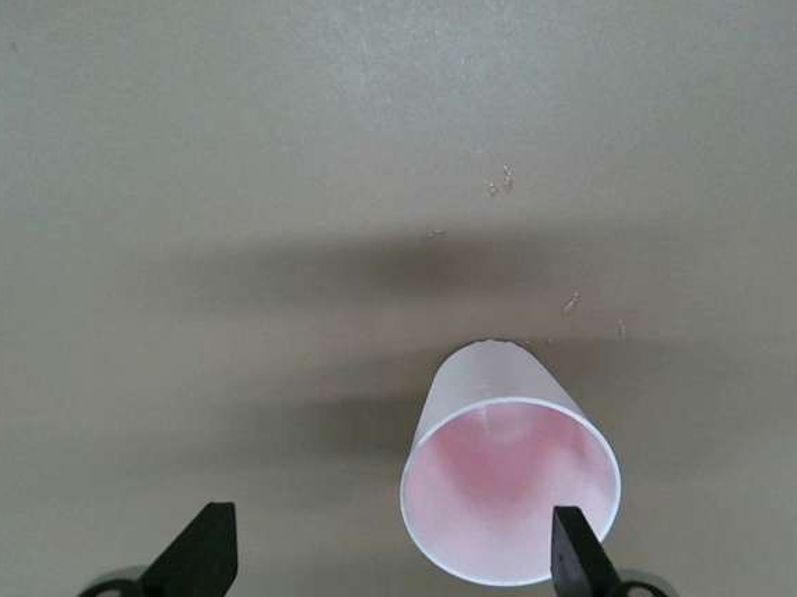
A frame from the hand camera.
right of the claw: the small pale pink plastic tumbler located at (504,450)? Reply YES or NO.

YES

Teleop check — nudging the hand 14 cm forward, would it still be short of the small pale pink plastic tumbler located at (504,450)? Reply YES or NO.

NO

